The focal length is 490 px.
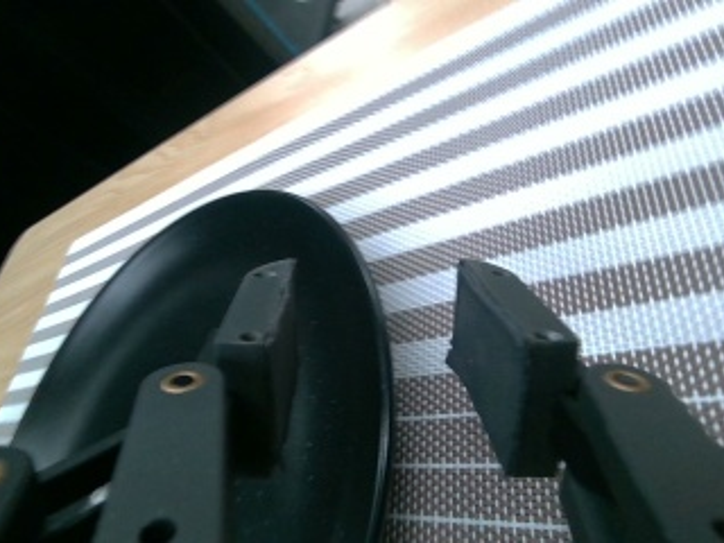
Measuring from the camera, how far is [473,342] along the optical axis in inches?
3.64

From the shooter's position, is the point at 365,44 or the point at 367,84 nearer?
the point at 367,84

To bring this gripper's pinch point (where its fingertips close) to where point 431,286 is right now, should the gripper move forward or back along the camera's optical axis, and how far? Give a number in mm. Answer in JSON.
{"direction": "forward", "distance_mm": 48}

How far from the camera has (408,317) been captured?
0.523 feet

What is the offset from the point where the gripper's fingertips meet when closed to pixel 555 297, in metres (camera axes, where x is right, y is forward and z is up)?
(0.049, 0.021, -0.001)

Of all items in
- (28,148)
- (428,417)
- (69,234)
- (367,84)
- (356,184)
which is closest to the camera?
(428,417)

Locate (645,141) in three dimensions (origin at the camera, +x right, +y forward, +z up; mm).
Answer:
(78, 140, 36)

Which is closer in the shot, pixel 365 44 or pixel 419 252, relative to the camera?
pixel 419 252

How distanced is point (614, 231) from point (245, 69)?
127.1cm

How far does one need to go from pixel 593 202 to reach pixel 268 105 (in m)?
0.215

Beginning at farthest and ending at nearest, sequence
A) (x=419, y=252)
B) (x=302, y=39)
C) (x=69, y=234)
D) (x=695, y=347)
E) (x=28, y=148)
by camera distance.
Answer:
(x=302, y=39) → (x=28, y=148) → (x=69, y=234) → (x=419, y=252) → (x=695, y=347)

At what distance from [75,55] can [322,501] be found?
1379 millimetres

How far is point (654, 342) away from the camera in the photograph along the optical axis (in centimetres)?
11.5

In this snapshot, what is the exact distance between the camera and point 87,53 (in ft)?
3.856

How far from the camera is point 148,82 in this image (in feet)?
4.173

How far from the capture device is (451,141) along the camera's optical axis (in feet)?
0.611

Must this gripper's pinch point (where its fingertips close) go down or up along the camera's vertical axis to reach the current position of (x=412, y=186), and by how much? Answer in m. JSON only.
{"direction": "up", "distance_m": 0.038}

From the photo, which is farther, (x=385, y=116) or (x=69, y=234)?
(x=69, y=234)

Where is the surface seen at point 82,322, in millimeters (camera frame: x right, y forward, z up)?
(-140, 239, -26)

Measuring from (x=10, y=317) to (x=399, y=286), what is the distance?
1.299ft

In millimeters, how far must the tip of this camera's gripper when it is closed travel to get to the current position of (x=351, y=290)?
34

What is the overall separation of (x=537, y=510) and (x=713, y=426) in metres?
0.040

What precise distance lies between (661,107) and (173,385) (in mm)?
147

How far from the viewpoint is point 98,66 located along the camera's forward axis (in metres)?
1.206

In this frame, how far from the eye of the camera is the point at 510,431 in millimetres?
80

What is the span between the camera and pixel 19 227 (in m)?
1.116

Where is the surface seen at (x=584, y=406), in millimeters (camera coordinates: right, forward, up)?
(31, 69, -19)
